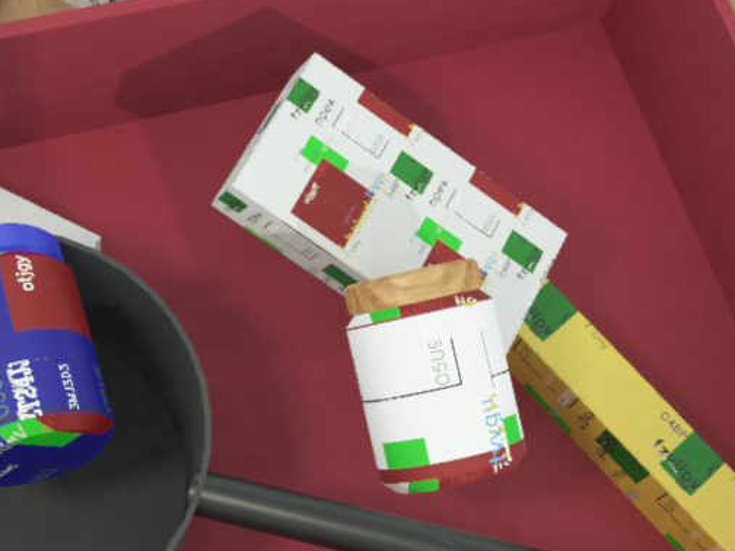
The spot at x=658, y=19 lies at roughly 0.842 m from the camera.
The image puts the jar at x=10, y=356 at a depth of 0.594 m.
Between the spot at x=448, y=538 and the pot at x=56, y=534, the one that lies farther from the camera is the pot at x=56, y=534.
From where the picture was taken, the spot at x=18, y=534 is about 0.711 m away.
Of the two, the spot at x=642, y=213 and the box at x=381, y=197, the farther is the spot at x=642, y=213.
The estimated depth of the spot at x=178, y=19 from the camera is 0.736 m.
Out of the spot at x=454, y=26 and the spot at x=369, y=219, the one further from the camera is the spot at x=454, y=26.
